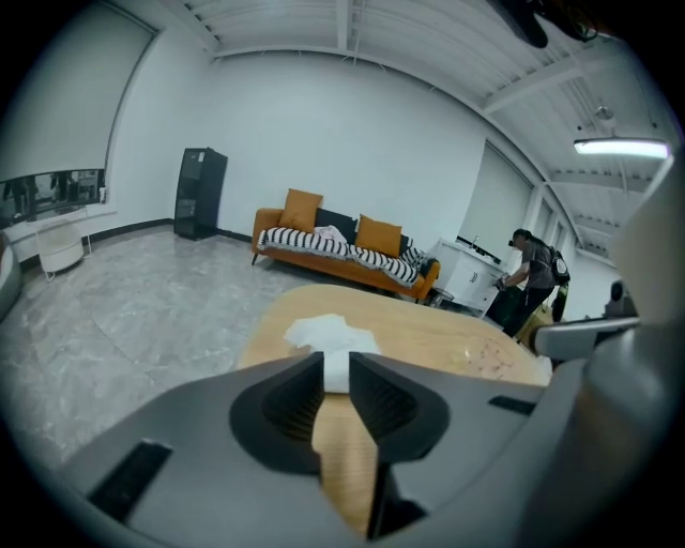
Q: distance between the cloth seen at (331, 337) and the orange sofa seen at (343, 257) in meters?
Answer: Roughly 1.1 m.
Quick one: depth of the cloth seen at (331, 337) in meters?
Answer: About 0.2 m.
Is the point at (482, 318) nearer to the camera than the orange sofa seen at (343, 257), or the other way round?
Answer: It's the orange sofa seen at (343, 257).
What's the straight distance from the point at (323, 195) over to the black cabinet seen at (200, 193) in meters?
Answer: Somewhere around 1.4 m.
